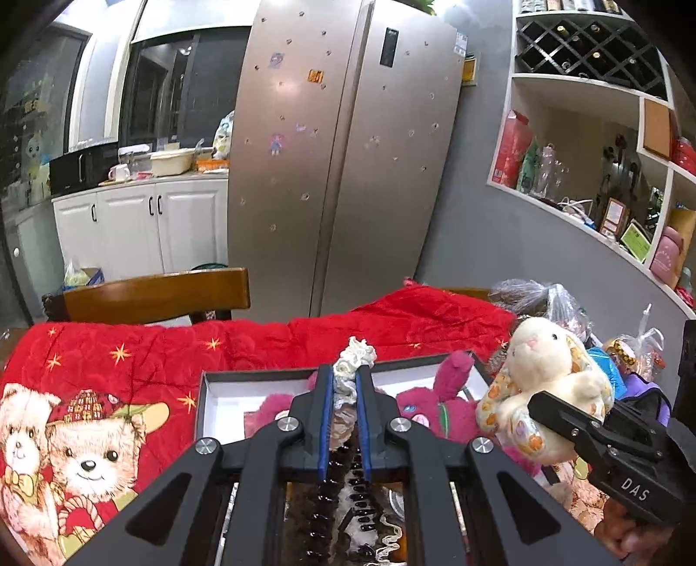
closest to lens, the white-lined box at [226, 392] or the magenta plush toy at [435, 409] = magenta plush toy
farther from camera (point [423, 239] vs point [471, 233]) = point [423, 239]
d(the magenta plush toy at [435, 409], the white-lined box at [226, 392]) (centimeters) = 19.1
range to point [156, 285] (centimeters) = 39.6
point [146, 459]/point [266, 144] farther from lens = point [266, 144]
distance camera to point [128, 412] (centimeters) = 19.1
